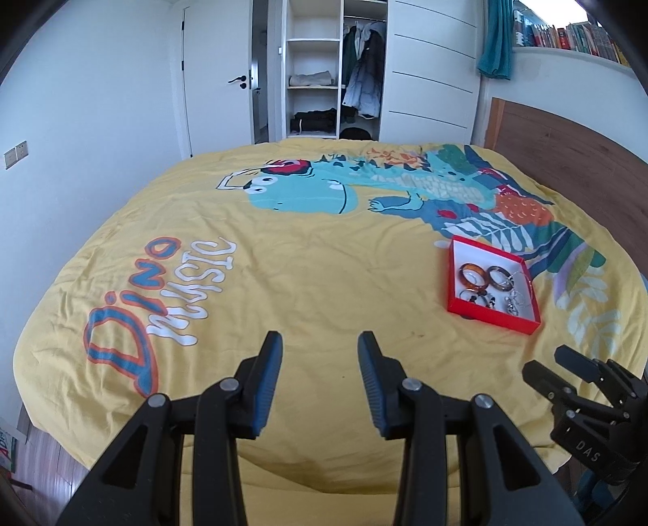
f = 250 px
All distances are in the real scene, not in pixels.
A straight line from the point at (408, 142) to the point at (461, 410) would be 1829 mm long.
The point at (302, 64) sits 1531 mm from the camera.
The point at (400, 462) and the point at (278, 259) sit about 405 mm from each other.
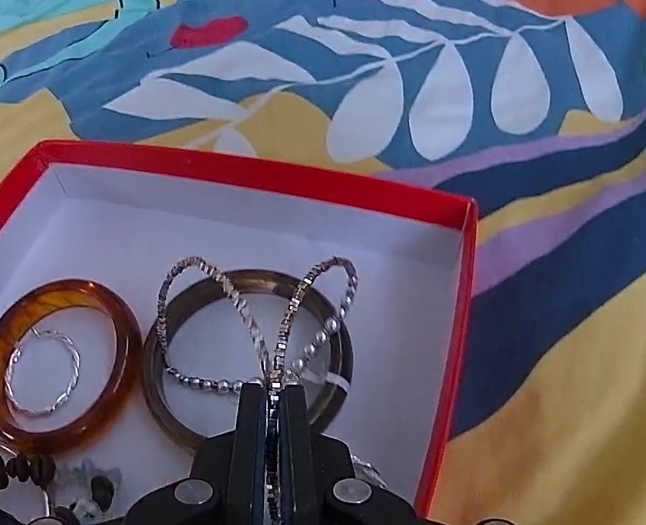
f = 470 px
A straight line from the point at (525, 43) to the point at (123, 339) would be 301 mm long.
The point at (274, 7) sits 339 mm from the camera.
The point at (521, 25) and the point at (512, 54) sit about 50 mm from each other.
